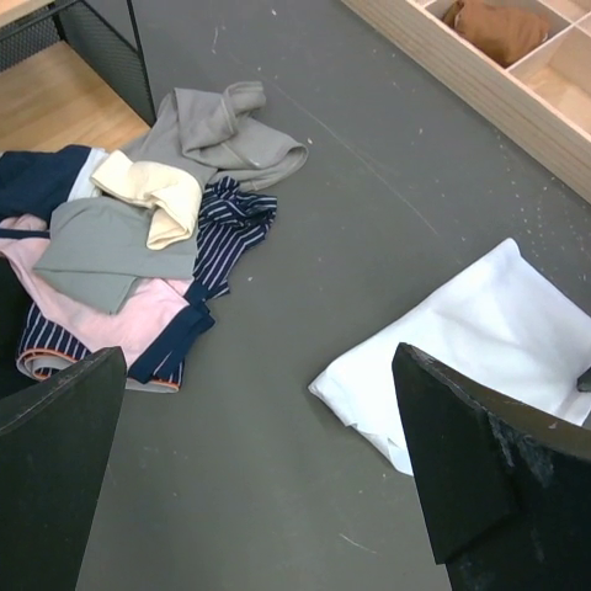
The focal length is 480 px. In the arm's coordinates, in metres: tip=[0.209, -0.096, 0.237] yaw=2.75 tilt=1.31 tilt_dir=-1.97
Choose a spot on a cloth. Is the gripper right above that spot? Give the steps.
Cloth: pixel (205, 134)
Spot straight below the gripper: (248, 453)
Gap right in the picture ≈ -0.041 m
Gap up in the picture ≈ 0.248 m
Picture right, in the arm's axes = (cos(yaw), sin(yaw)) = (cos(2.75), sin(2.75)) = (-0.924, 0.382)
Picture up, in the arm's axes = (-sin(yaw), cos(yaw)) = (-0.382, -0.924)
Move = gap right · picture right + gap up · picture up = -0.041 · (-0.924, 0.382) + 0.248 · (-0.382, -0.924) = (-0.057, -0.245) m
New position = tip + move = (0.209, -0.096) + (-0.057, -0.245) = (0.152, -0.341) m
Distance to move = √((-0.057)² + (-0.245)²) = 0.252 m
Lined up (within 0.02 m)? 0.252 ≥ 0.02, so no
